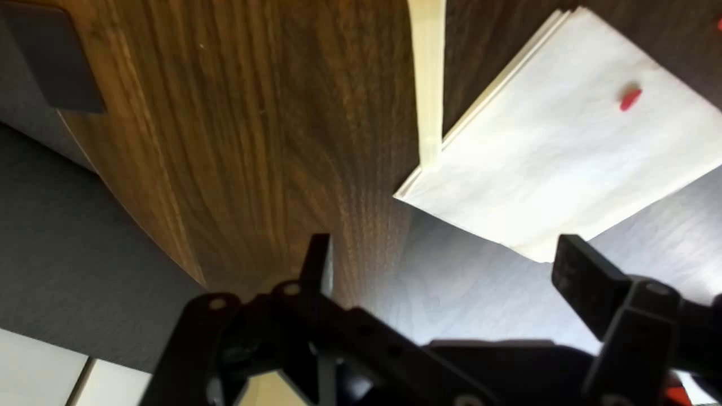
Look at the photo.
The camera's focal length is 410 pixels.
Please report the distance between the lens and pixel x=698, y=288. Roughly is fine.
29 centimeters
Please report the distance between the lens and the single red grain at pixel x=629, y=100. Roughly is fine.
18 centimeters
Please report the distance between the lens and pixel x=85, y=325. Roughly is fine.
106 centimeters
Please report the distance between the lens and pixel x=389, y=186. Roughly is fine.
23 centimeters
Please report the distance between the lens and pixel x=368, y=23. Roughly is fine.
16 centimeters
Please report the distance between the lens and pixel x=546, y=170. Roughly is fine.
21 centimeters
